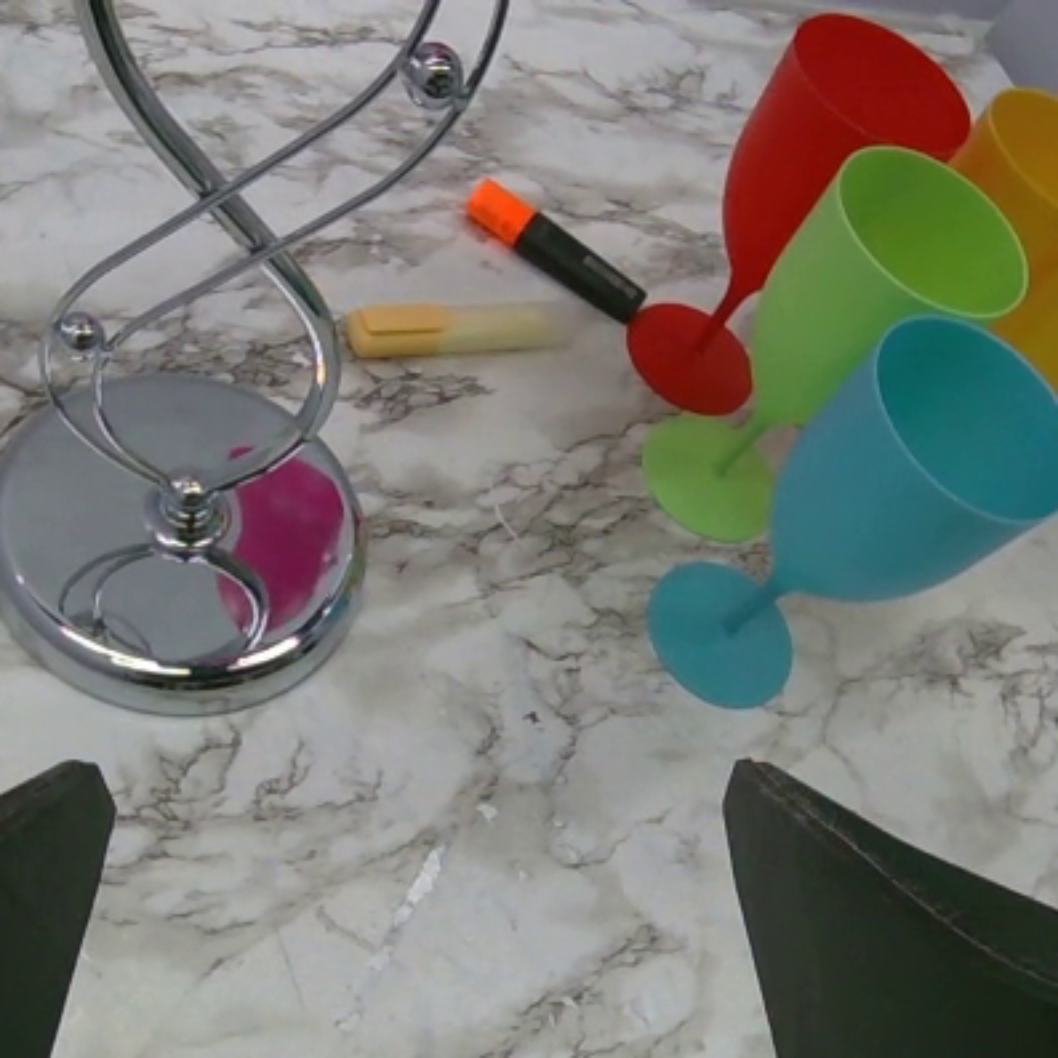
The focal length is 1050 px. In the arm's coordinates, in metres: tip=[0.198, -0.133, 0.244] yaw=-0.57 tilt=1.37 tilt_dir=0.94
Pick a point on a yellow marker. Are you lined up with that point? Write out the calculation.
Yellow marker: pixel (382, 331)
Where the gripper would land, going straight down: (226, 1026)
Error right in the image ≈ 0.037 m
Error up in the image ≈ 0.303 m
Image right, in the arm's axes = (cos(yaw), sin(yaw)) = (cos(-0.57), sin(-0.57)) = (0.842, -0.540)
Image up, in the arm's axes = (-sin(yaw), cos(yaw)) = (0.540, 0.842)
Move = error right · image right + error up · image up = 0.037 · (0.842, -0.540) + 0.303 · (0.540, 0.842) = (0.195, 0.235) m
New position = tip + move = (0.198, -0.133) + (0.195, 0.235) = (0.393, 0.102) m
Length of the move = √(0.195² + 0.235²) = 0.305 m
Lined up (within 0.02 m)? 0.305 ≥ 0.02, so no
